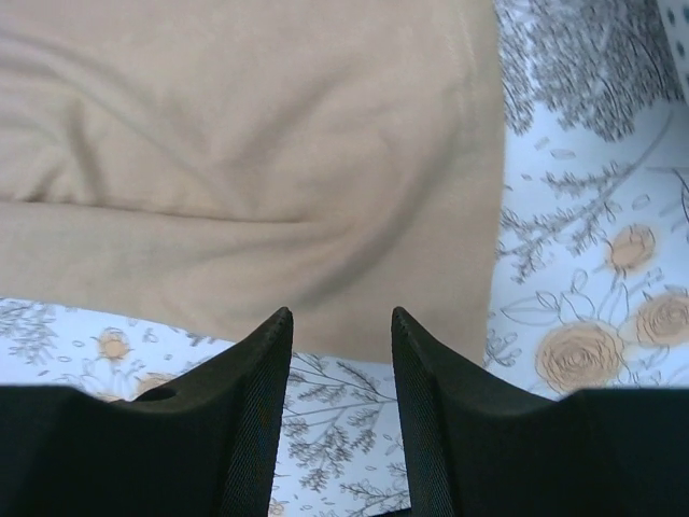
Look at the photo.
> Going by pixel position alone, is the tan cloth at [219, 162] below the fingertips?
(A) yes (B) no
(B) no
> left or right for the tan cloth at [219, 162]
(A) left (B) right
(A) left
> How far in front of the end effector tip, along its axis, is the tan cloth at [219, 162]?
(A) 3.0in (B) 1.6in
(A) 3.0in
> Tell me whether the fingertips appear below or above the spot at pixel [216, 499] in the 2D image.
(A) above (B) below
(A) above
